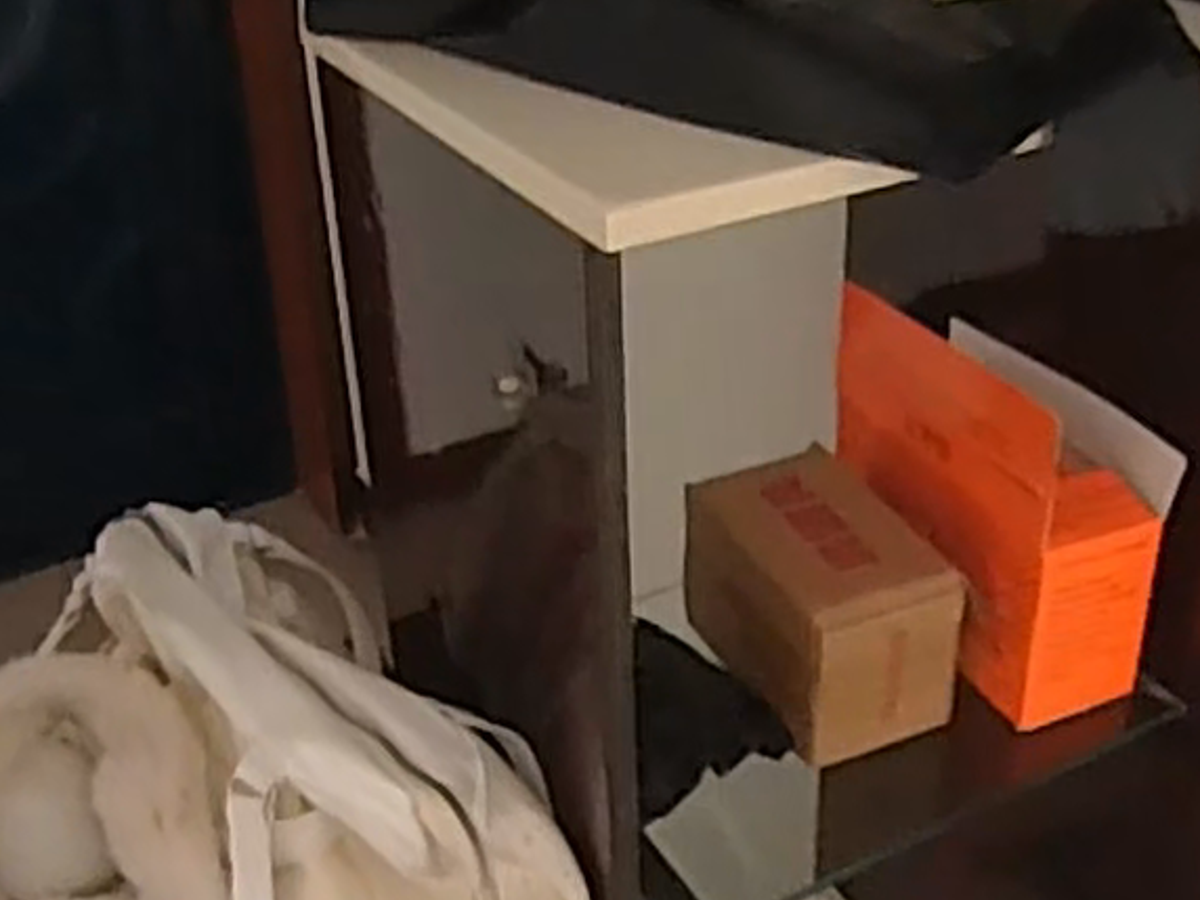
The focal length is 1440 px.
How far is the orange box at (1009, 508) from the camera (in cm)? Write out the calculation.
Edge pixels: (846, 286), (1126, 696)
Actual size: about 32.0 cm
Size in the image = sqrt((1126 - 846)^2 + (696 - 286)^2) = 496 px
Depth = focal length * actual size / size in the image = 1440 * 32.0 / 496 = 92.9 cm
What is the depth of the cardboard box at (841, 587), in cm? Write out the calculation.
Edge pixels: (818, 445), (818, 768)
Actual size: about 20.0 cm
Size in the image = 768 - 445 = 323 px
Depth = focal length * actual size / size in the image = 1440 * 20.0 / 323 = 89.2 cm
